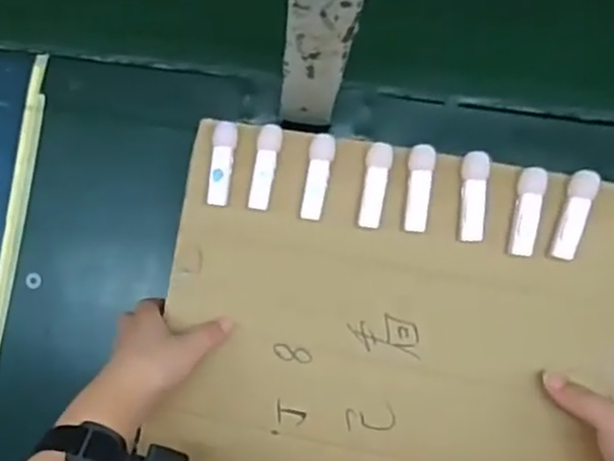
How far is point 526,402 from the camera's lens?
0.563 metres

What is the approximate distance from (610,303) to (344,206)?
0.680ft

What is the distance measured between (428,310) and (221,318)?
160 millimetres

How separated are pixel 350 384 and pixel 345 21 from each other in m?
0.270

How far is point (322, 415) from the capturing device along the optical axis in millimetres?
556

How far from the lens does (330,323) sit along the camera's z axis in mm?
565

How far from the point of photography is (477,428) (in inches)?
21.97

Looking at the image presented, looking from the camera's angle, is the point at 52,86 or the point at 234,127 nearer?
the point at 234,127

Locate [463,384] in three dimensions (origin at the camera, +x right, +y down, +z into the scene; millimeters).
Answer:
(117, 121, 564)

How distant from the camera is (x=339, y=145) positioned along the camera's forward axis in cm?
57.0

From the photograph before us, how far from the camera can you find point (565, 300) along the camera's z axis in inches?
22.56

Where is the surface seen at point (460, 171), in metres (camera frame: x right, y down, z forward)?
(0.109, -0.041, 0.575)

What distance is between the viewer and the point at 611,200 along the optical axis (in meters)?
0.576

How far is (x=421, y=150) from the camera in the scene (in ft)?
1.868

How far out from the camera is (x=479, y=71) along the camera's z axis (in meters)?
0.893

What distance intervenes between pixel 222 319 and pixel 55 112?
253 mm

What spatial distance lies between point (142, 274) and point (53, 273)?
0.274ft

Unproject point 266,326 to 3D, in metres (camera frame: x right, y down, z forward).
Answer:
(-0.034, 0.077, 0.561)

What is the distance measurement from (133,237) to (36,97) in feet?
0.512
